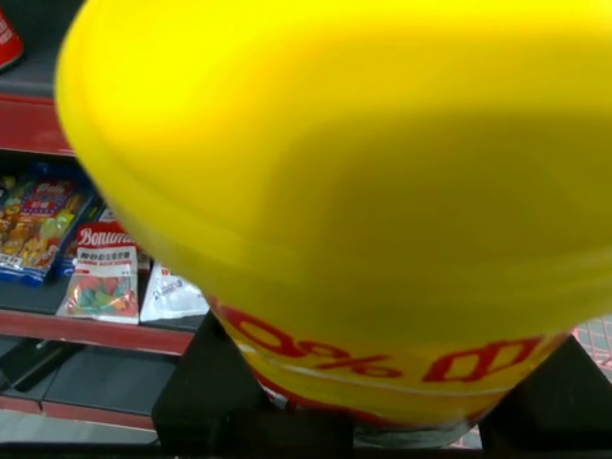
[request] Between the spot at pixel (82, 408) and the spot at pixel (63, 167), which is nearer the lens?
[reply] The spot at pixel (63, 167)
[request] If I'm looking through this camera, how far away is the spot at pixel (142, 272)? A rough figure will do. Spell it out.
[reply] Sixty-eight centimetres
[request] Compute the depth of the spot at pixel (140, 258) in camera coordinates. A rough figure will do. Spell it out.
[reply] Sixty-nine centimetres
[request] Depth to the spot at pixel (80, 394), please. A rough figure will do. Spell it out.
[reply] Ninety-nine centimetres
